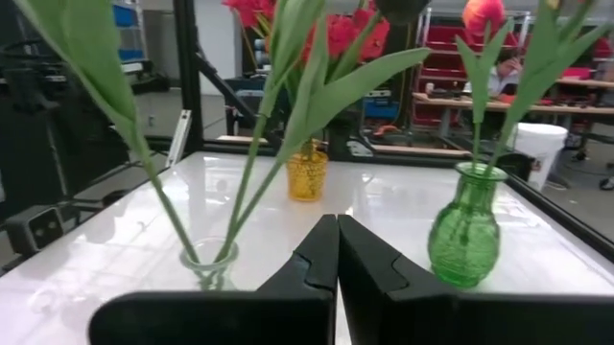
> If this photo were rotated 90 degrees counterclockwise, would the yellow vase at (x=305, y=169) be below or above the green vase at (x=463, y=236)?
Below.
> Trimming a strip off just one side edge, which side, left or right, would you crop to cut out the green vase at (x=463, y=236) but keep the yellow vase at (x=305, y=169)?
Right.
